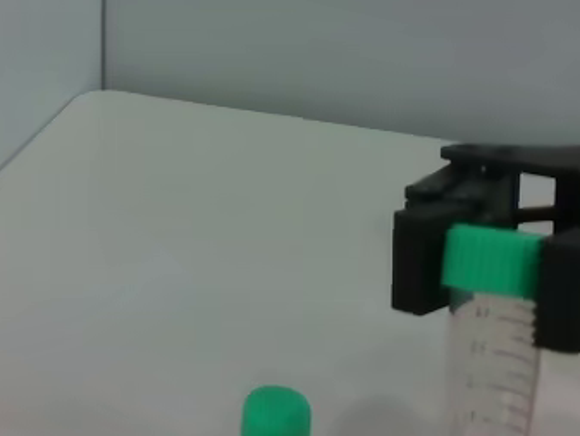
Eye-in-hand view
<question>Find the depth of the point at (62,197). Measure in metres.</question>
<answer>around 0.652 metres</answer>
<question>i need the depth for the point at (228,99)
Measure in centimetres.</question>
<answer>around 80.7 centimetres</answer>
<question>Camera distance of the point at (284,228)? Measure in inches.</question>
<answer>around 25.6 inches</answer>
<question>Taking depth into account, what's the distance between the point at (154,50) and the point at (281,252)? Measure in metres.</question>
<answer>around 0.247 metres</answer>
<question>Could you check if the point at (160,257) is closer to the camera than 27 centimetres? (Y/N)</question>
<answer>N</answer>
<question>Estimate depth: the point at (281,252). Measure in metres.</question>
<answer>around 0.624 metres</answer>
